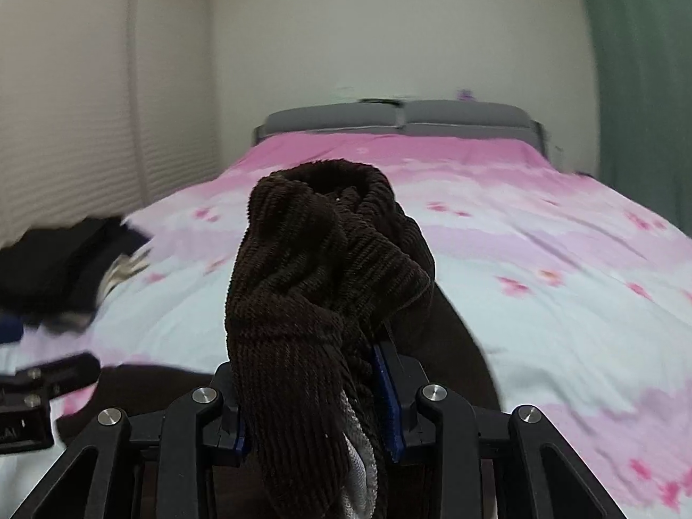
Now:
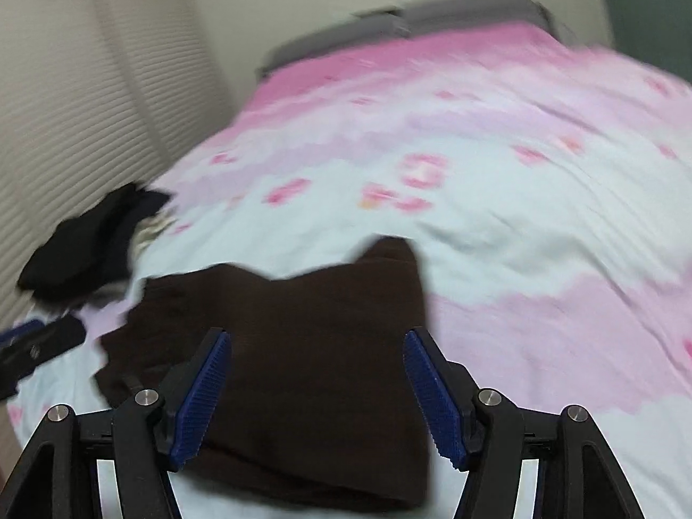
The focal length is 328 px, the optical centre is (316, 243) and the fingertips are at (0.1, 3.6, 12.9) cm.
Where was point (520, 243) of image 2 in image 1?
[492, 370]
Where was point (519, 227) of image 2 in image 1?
[493, 354]
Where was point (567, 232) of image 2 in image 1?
[538, 364]
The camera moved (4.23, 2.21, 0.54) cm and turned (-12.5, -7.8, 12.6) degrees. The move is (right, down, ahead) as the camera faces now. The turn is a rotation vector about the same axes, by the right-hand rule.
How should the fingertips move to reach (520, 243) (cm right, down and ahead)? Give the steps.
Match in image 1: (492, 370)
Lens distortion: too large to triangulate
Depth by eye: about 26.3 cm
Right of the camera: about 19.0 cm
Down from the camera: about 0.1 cm
Offset = (right, down, depth) - fingertips = (19.0, 0.1, 26.3) - (0.1, 3.6, 12.9) = (18.9, -3.5, 13.4) cm
Would closing now pinch that exact spot? no
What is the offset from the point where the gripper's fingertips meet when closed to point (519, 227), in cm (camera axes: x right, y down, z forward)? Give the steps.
Match in image 1: (493, 354)
Lens distortion: too large to triangulate
Depth by eye: about 27.2 cm
Right of the camera: about 19.6 cm
Down from the camera: about -1.5 cm
Offset = (right, down, depth) - fingertips = (19.6, -1.5, 27.2) - (0.1, 3.6, 12.9) = (19.5, -5.1, 14.3) cm
Would closing now pinch that exact spot? no
